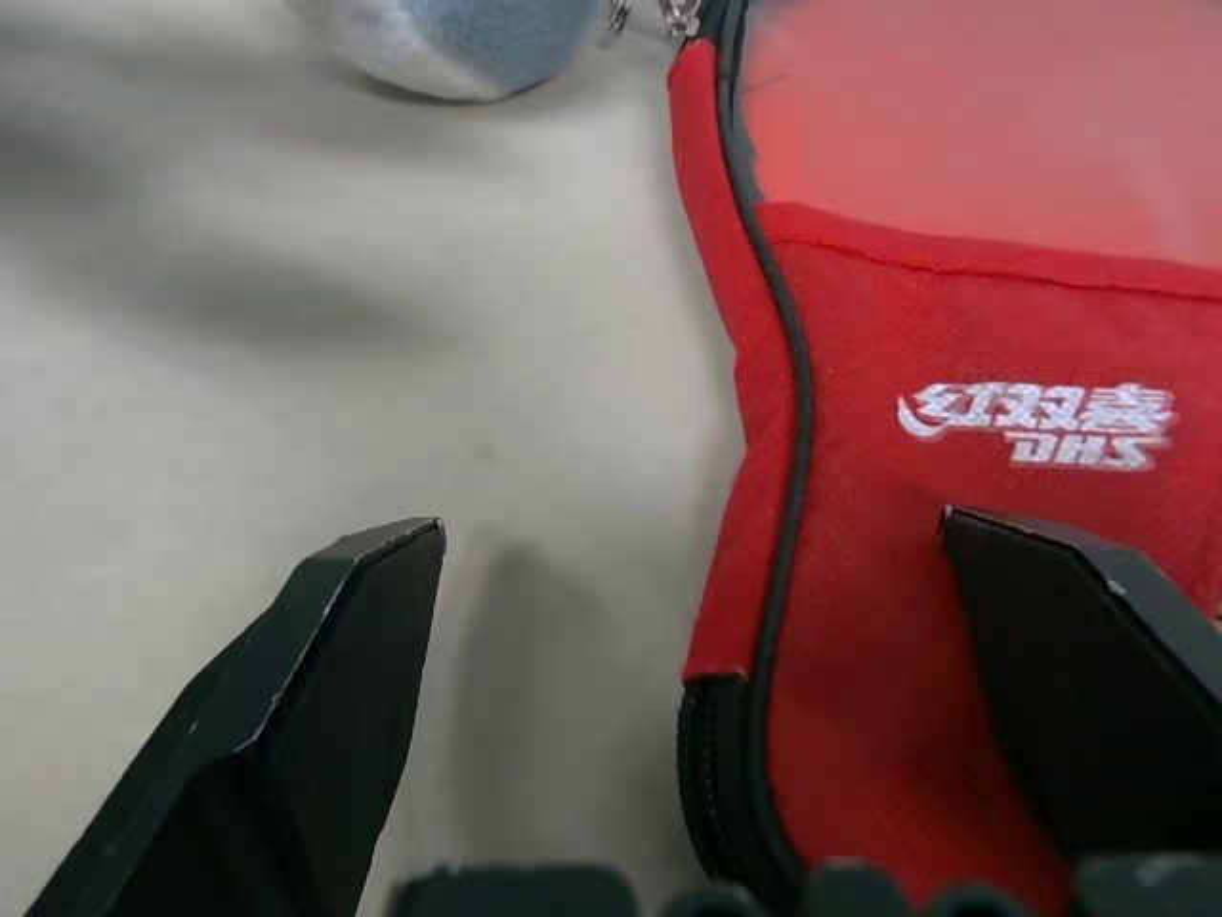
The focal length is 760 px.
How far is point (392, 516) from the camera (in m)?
0.118
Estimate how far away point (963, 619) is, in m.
0.092
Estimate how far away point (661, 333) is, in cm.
14.1
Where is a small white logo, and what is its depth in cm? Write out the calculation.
Position in the image: (1035, 426)
Edge pixels: (898, 423), (1171, 427)
Size in pixels = sqrt((1171 - 898)**2 + (427 - 423)**2) = 273 px
True size ~ 4.0 cm
Depth = focal length * true size / size in pixels = 760 * 4.0 / 273 = 11.1 cm
